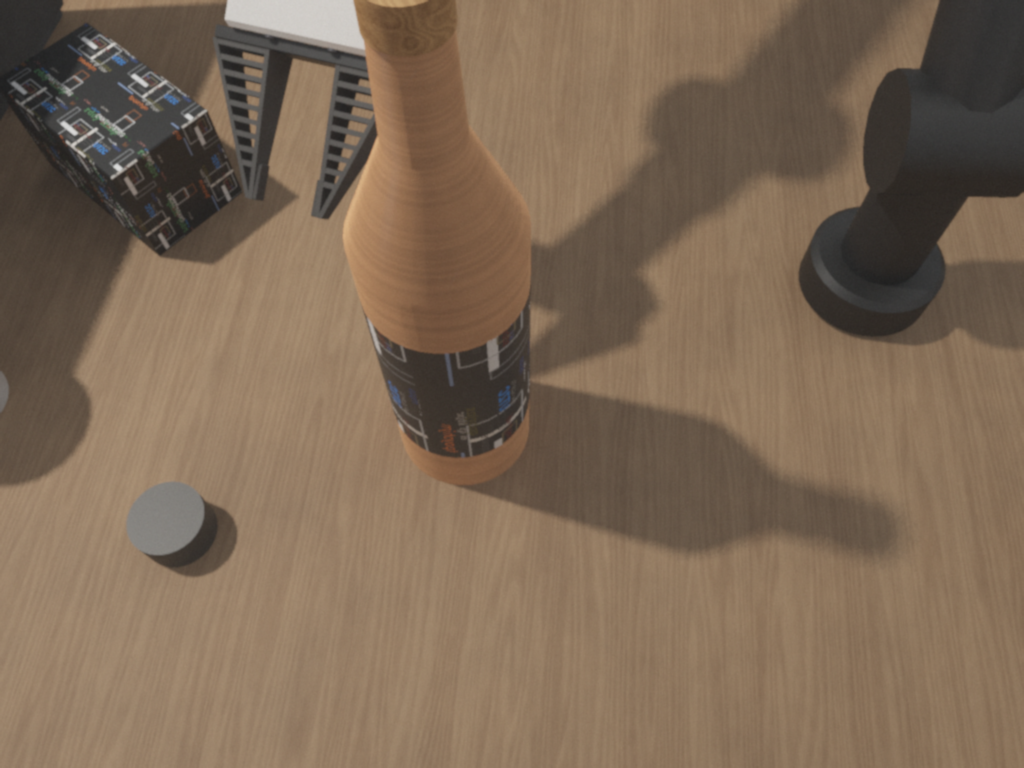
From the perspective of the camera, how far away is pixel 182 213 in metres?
0.563

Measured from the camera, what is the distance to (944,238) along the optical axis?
1.868ft

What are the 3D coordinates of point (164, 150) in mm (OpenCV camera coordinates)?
(-212, -143, 521)

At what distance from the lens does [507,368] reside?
393 millimetres

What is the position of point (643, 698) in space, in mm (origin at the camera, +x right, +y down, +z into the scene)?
(67, 160, 435)

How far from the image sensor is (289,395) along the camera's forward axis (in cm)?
52.0

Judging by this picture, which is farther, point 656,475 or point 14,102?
point 14,102

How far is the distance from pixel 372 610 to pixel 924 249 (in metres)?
0.366

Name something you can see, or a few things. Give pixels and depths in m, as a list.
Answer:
- bottle [440,253]: 0.313 m

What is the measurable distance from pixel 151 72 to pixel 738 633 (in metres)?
0.490

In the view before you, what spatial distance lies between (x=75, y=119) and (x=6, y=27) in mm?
150

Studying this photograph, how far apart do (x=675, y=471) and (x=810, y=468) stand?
0.078 m

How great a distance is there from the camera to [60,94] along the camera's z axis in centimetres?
53.6

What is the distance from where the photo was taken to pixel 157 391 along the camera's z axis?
1.713 feet

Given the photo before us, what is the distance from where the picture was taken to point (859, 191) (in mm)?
589

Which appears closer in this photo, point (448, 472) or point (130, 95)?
point (448, 472)

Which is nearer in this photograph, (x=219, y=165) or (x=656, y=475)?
(x=656, y=475)

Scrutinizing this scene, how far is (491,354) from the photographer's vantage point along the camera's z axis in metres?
0.371
